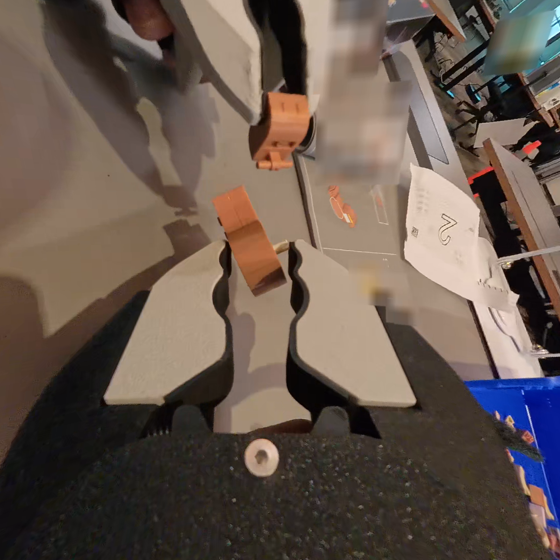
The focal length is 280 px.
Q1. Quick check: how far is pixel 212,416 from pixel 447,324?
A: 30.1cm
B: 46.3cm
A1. A

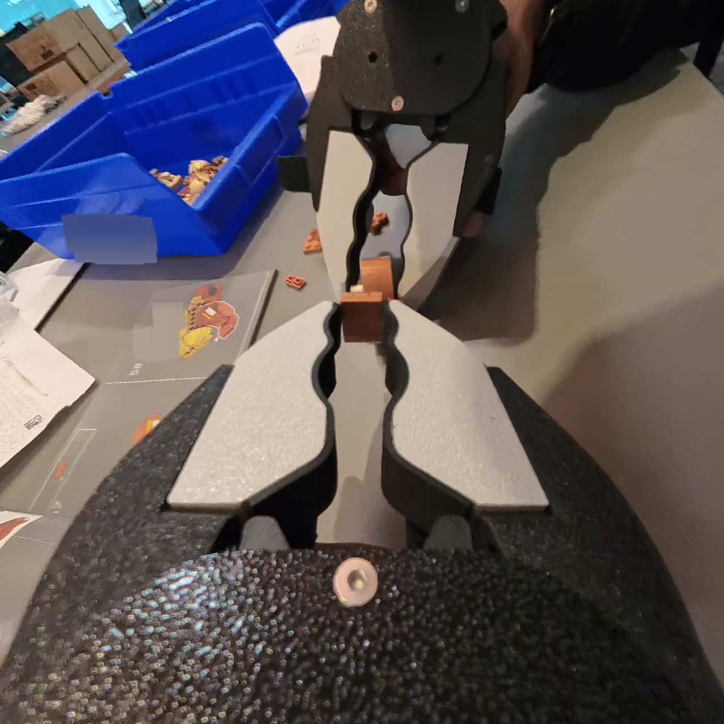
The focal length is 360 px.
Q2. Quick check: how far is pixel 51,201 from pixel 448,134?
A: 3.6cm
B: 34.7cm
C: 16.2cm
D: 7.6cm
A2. B

